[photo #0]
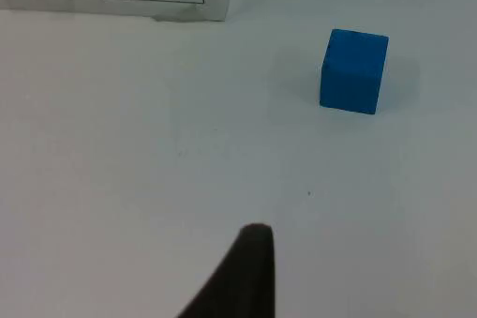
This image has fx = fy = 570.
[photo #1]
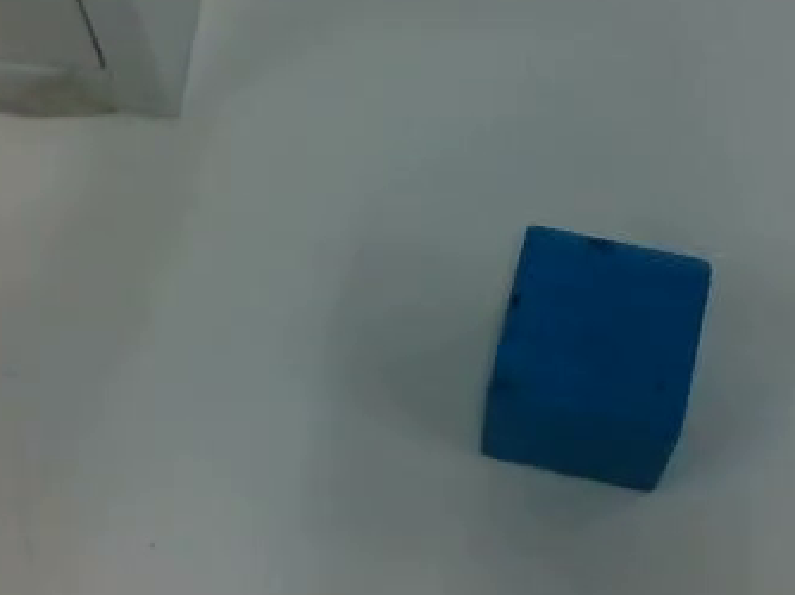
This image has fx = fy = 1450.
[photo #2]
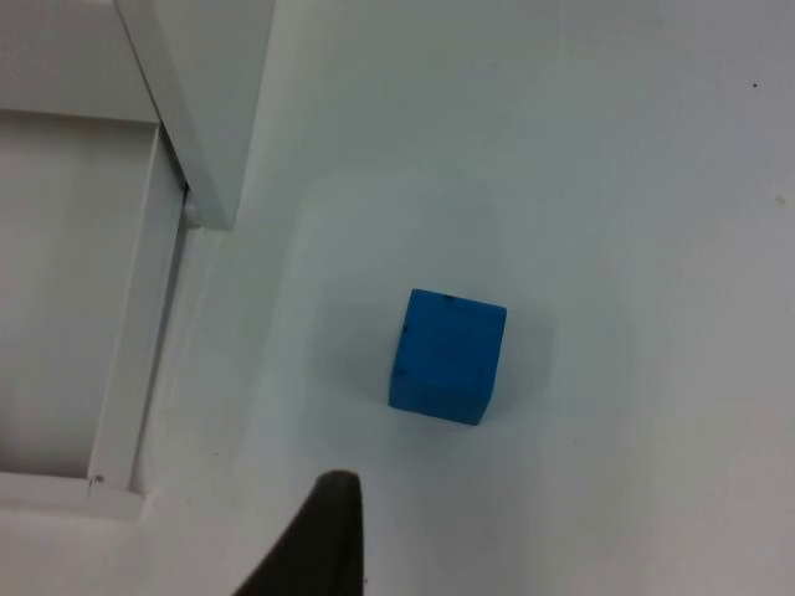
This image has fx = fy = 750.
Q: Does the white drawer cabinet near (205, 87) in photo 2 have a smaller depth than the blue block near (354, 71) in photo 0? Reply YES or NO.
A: YES
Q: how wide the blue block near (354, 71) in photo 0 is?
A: 4.9 centimeters
